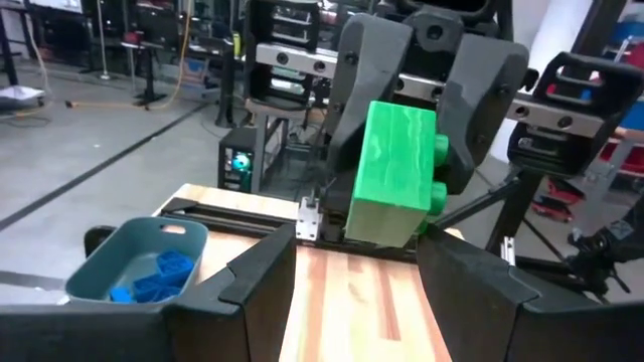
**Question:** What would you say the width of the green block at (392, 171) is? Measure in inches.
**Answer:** 1.0 in

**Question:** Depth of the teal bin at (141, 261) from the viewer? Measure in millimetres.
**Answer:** 593 mm

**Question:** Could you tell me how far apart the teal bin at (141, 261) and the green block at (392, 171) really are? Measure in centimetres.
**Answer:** 63.5 cm

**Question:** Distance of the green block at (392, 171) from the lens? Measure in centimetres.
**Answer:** 8.6 cm

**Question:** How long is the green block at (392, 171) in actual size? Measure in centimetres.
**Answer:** 4.3 cm

